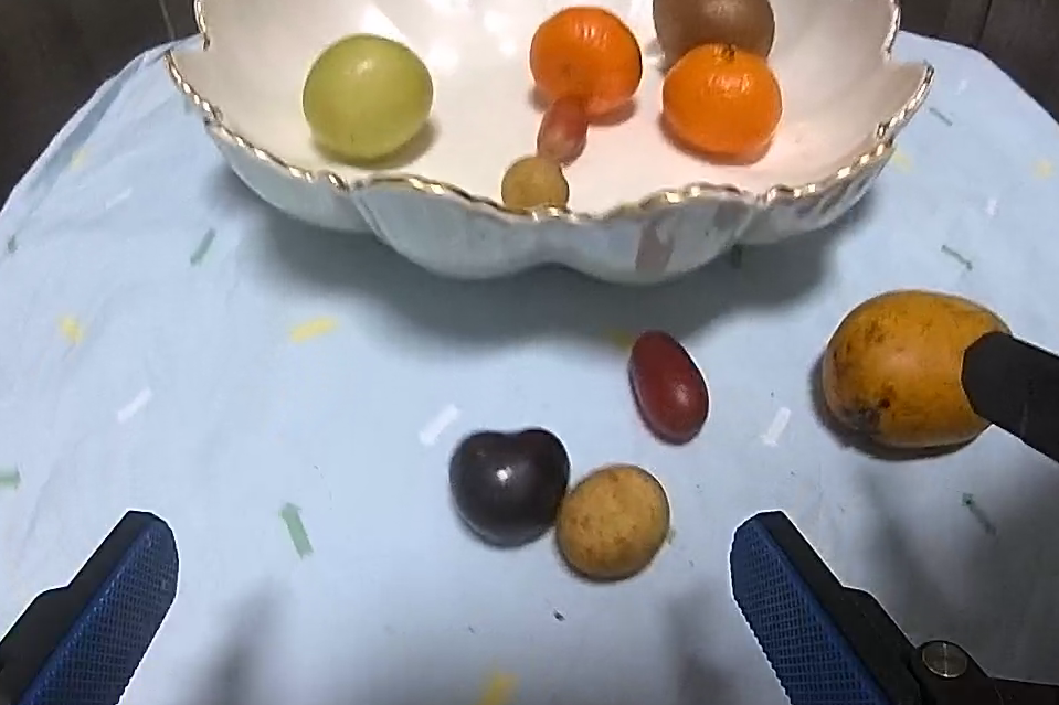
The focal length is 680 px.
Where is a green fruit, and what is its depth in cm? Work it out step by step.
Location: (368, 95)
Endpoints: (304, 87), (429, 114)
Size in the image = sqrt((429 - 304)^2 + (114 - 87)^2) = 128 px
Actual size ≈ 4.7 cm
Depth = focal length * actual size / size in the image = 680 * 4.7 / 128 = 25.0 cm
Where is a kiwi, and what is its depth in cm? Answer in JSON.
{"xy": [712, 8], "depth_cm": 24.6}
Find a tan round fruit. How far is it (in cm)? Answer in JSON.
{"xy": [613, 521], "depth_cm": 14.3}
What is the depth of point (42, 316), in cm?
22.3
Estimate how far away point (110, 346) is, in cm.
21.2
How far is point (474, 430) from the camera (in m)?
0.168
